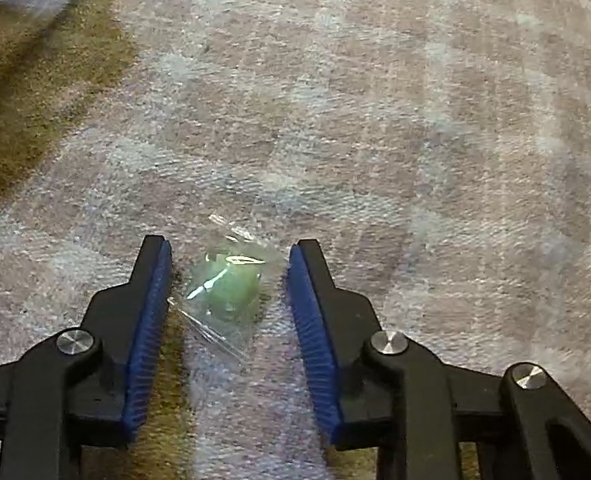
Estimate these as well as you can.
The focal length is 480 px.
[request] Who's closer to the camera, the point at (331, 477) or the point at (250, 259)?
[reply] The point at (331, 477), by the look of it.
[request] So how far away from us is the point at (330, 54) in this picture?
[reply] 16.6 cm from the camera.
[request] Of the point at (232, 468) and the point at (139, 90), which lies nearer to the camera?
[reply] I'd say the point at (232, 468).
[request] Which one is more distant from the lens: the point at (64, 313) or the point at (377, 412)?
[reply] The more distant is the point at (64, 313).
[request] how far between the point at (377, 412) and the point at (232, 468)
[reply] Roughly 4.9 cm.
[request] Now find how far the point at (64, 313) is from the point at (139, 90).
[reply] Somewhere around 8.0 cm.
